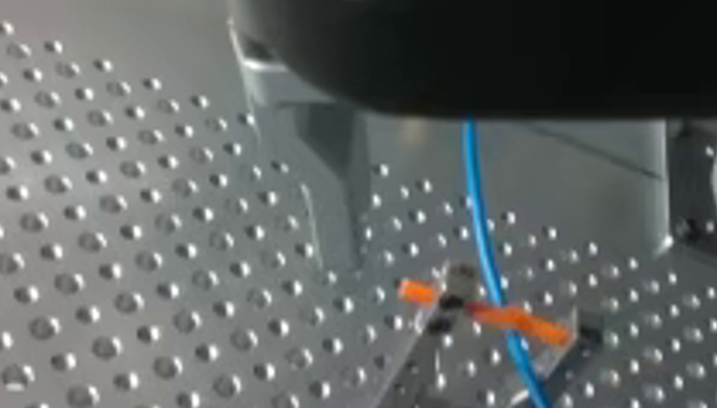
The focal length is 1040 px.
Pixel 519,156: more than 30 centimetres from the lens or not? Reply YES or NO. YES.
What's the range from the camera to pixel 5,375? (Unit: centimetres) Approximately 33.5 centimetres.
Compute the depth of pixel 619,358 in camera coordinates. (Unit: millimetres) Approximately 413 millimetres.
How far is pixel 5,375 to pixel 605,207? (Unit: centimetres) Approximately 26.9 centimetres.
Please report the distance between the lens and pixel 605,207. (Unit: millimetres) Approximately 477 millimetres.
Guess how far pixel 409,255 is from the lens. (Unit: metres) Approximately 0.417 metres.
